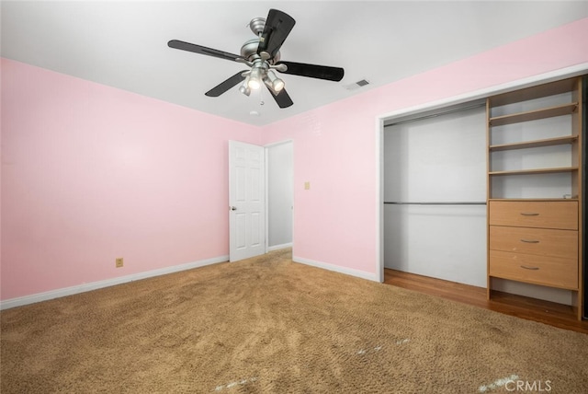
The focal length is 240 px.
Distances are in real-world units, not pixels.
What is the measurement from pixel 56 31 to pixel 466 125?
14.2ft

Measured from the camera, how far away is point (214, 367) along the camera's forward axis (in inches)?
61.3

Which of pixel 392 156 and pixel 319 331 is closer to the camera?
pixel 319 331

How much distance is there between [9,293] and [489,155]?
515cm

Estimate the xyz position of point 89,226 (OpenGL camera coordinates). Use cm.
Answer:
(-248, -36, -291)

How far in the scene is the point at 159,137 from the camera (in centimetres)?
350

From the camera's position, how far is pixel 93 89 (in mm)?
2928

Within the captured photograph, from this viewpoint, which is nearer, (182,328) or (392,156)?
(182,328)

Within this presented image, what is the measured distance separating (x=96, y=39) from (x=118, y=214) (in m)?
1.98

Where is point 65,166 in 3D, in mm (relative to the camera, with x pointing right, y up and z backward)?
(-2623, 354, -2764)

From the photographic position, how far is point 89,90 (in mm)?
2904

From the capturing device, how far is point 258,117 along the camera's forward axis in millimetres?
4242

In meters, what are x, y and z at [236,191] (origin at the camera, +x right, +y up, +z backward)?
(-1.02, 0.09, -4.28)

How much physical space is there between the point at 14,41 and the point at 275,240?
14.1 ft

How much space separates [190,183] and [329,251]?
2.44 metres

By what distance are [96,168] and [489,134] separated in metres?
4.57

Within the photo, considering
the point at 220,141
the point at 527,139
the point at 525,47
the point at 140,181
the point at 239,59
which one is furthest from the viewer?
the point at 220,141

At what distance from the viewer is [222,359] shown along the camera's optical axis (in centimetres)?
164

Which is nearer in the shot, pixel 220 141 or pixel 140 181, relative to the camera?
pixel 140 181

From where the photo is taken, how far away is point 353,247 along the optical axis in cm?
340

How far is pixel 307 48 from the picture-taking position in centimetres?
228

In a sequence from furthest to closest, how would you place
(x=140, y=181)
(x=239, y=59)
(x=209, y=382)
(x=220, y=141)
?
(x=220, y=141) → (x=140, y=181) → (x=239, y=59) → (x=209, y=382)

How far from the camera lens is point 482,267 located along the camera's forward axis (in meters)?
2.90
